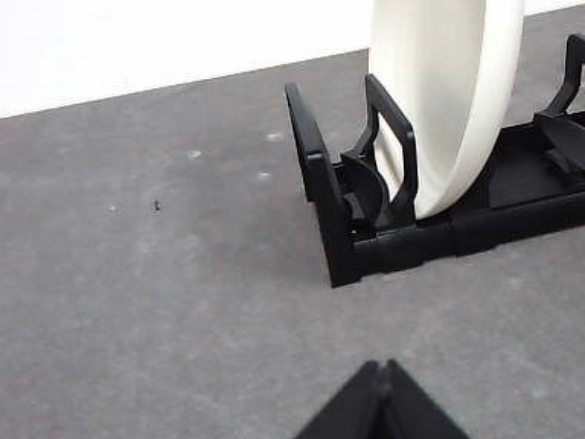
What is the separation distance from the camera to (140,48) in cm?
71.1

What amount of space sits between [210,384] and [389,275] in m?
0.110

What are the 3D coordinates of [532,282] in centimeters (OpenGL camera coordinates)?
(12.1, -3.2, -33.7)

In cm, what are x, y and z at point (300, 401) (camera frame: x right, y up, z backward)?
(0.4, -7.9, -29.8)

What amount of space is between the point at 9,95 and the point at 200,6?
0.663 feet

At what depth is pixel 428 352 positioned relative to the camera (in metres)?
0.308

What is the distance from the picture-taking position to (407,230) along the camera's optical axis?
36.4 cm

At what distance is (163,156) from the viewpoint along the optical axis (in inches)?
22.24

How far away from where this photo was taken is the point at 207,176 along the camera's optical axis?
51.6 centimetres

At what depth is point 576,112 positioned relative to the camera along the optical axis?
17.90 inches

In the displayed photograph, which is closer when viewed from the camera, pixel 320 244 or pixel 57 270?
pixel 320 244

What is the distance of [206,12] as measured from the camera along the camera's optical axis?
70.3 centimetres

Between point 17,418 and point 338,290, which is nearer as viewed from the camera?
point 17,418

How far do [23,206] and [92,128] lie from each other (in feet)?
0.464

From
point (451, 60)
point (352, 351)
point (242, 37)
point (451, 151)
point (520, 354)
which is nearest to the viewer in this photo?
point (520, 354)

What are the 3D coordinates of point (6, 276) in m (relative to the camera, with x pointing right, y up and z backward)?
(-0.169, -0.035, -0.440)

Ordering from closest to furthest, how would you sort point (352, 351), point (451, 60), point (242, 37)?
1. point (352, 351)
2. point (451, 60)
3. point (242, 37)

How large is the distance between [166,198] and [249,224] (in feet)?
0.263

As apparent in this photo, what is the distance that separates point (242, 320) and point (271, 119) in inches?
10.71

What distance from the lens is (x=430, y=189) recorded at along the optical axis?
358mm

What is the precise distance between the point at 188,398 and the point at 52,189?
28.3cm

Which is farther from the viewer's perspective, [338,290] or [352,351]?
[338,290]

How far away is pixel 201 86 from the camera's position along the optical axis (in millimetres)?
702
